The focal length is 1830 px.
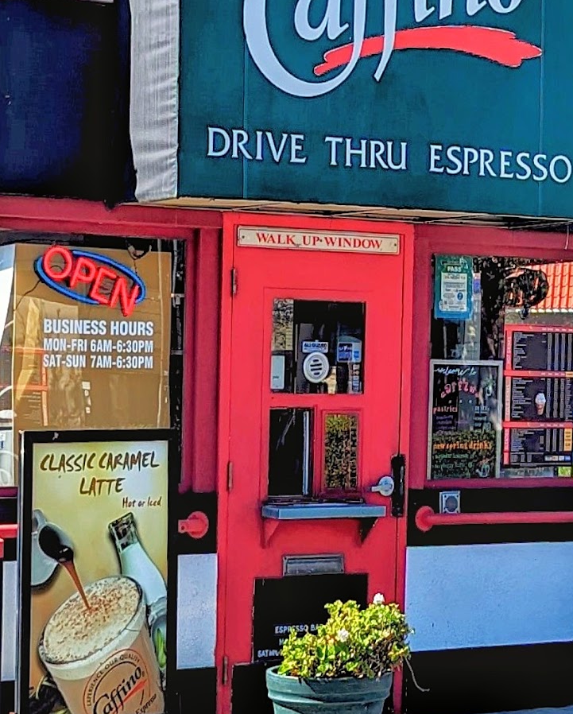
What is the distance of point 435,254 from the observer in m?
10.6

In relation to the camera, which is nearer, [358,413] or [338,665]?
[338,665]

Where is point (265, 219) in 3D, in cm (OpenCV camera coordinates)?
(-11, -74, 991)

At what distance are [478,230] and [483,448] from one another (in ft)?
4.24

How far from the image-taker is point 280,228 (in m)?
10.0

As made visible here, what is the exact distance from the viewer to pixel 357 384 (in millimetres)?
10245

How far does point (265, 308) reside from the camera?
9.99m

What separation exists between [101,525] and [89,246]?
1520 mm

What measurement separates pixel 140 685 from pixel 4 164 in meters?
2.70

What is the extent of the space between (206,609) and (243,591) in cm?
24

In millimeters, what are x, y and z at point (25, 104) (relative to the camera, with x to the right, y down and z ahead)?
(-1325, -1283, 9300)

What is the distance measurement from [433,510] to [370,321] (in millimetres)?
1159

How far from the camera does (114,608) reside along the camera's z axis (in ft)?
29.9

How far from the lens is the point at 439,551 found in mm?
10500

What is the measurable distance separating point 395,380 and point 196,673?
1993mm

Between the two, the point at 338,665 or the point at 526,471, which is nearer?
the point at 338,665

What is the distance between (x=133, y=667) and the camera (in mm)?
9157

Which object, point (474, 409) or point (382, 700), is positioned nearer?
point (382, 700)

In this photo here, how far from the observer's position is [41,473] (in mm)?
8917

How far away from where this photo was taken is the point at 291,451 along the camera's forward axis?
33.1ft

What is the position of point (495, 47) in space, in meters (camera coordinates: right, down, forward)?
(1.13, -1.68, 9.88)
